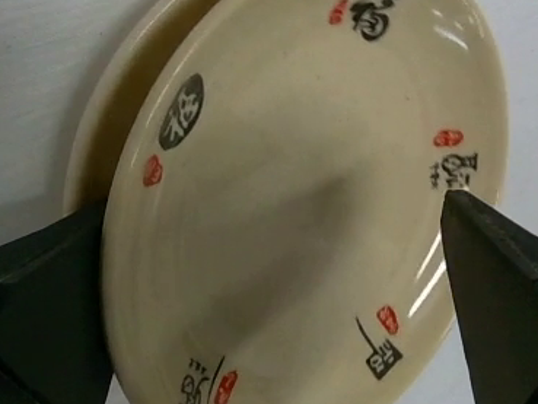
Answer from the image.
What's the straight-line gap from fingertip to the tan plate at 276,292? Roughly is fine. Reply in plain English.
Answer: The distance separating the tan plate at 276,292 from the fingertips is 4 cm.
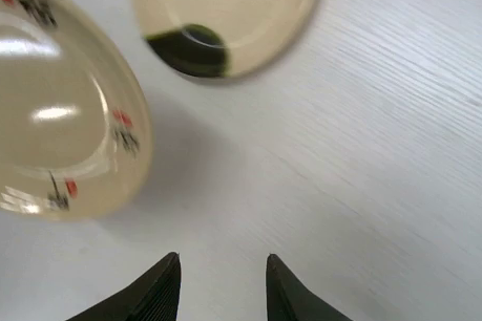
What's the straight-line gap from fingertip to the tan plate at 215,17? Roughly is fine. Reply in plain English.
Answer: The distance separating the tan plate at 215,17 from the fingertips is 24 cm.
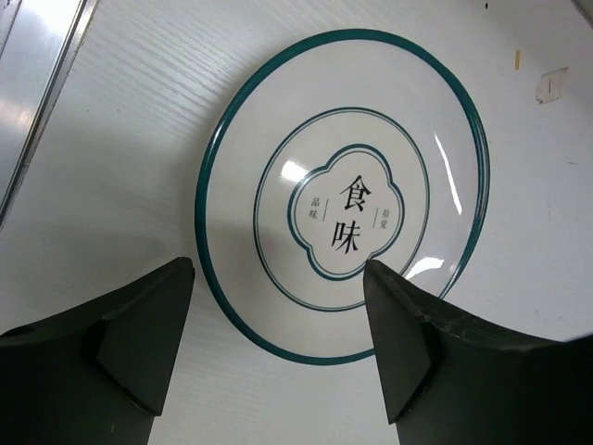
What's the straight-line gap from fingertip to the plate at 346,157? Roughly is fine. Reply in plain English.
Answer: The distance separating the plate at 346,157 from the fingertips is 9 cm.
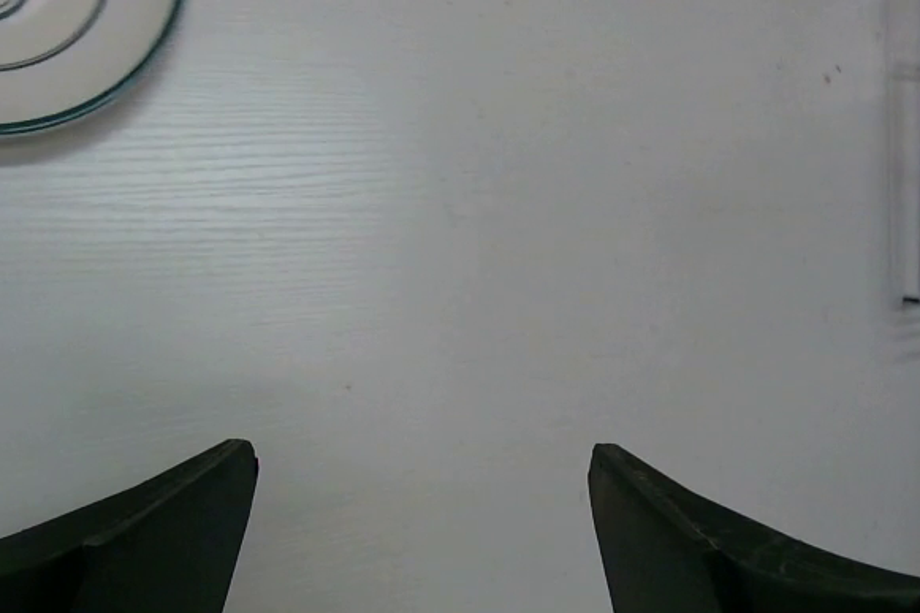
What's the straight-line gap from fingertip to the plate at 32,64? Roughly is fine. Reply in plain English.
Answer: The distance separating the plate at 32,64 from the fingertips is 25 cm.
